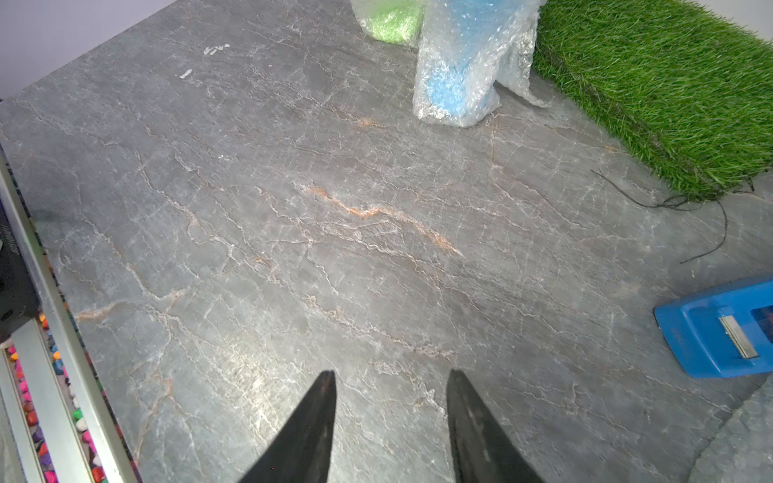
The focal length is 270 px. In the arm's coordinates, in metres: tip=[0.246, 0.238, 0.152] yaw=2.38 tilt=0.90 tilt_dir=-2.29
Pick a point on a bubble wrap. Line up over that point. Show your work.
Bubble wrap: at (479, 37)
Where the gripper would land: (399, 378)
Error right in the image: about 0.075 m
Error up in the image: about 0.252 m
Image right, in the arm's axes = (cos(yaw), sin(yaw)) = (cos(2.38), sin(2.38)) = (-0.724, 0.690)
Image up, in the arm's axes = (-sin(yaw), cos(yaw)) = (-0.690, -0.724)
Move = error right * image right + error up * image up = 0.075 * (-0.724, 0.690) + 0.252 * (-0.690, -0.724) = (-0.228, -0.131) m
Goal = tip + move = (0.246, 0.238) + (-0.228, -0.131) = (0.018, 0.107) m
Length of the move = sqrt((-0.228)^2 + (-0.131)^2) = 0.263 m
Already lined up (within 0.02 m)? 0.263 >= 0.02, so no
